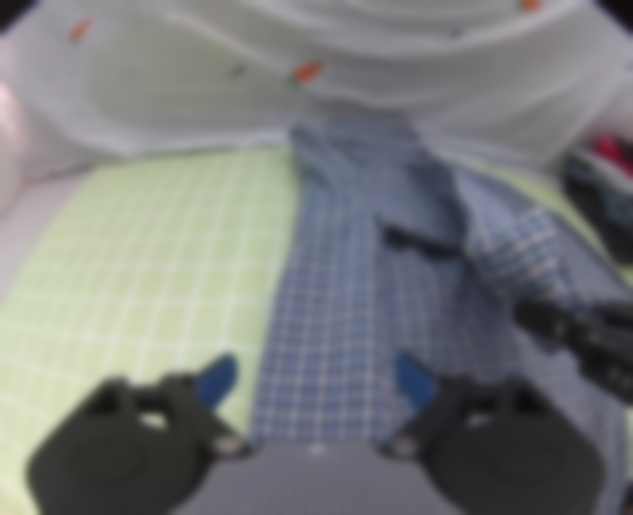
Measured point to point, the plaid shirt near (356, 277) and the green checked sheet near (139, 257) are 24.5 centimeters apart.
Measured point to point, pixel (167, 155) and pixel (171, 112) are 8.7 centimeters apart.
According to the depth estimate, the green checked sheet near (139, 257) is 29.7 centimeters from the camera.
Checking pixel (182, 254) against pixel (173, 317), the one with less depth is pixel (173, 317).
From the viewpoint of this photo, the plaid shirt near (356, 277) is 24.8 centimeters away.
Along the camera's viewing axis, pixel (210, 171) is 41.0 centimeters out.
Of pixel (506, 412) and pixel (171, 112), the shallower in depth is pixel (506, 412).
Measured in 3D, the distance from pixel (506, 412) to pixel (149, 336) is 27.1 centimeters.
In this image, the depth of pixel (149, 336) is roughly 24.0 centimeters.
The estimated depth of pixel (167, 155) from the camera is 44.3 centimeters.
